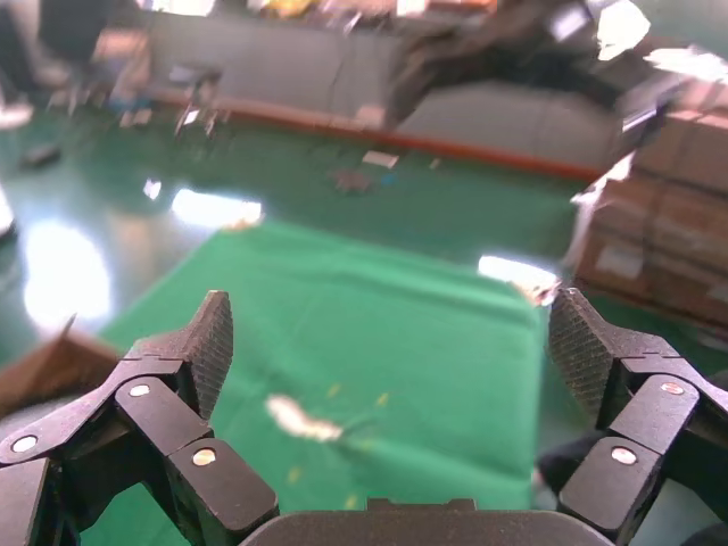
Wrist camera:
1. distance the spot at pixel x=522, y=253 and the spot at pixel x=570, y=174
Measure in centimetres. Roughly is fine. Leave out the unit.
88
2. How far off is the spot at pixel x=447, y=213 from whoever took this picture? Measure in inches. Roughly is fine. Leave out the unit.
94
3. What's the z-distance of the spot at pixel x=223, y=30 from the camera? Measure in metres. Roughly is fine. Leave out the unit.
2.98
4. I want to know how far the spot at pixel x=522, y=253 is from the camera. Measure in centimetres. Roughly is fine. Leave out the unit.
214
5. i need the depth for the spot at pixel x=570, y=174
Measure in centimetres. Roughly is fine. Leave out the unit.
274
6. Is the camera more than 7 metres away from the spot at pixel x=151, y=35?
no
